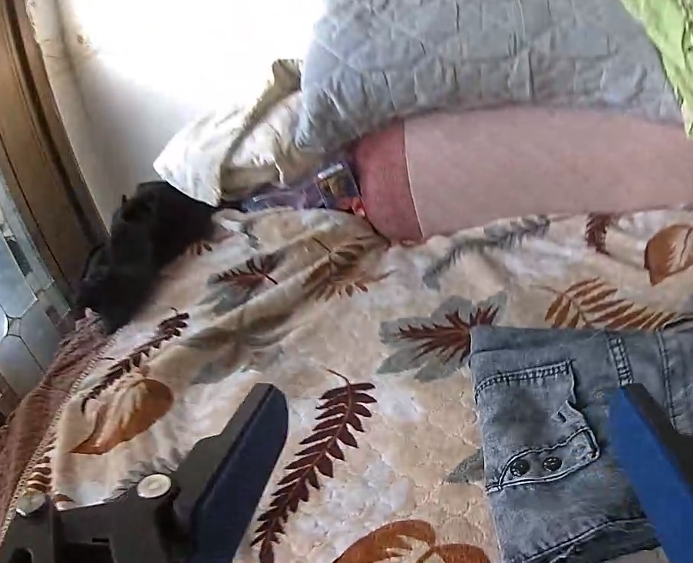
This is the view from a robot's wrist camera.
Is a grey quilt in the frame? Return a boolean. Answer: true
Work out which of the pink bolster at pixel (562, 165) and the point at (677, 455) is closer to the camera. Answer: point at (677, 455)
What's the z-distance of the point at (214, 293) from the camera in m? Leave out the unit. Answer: 0.711
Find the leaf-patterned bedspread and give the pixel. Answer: (371, 319)
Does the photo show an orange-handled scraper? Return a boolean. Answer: false
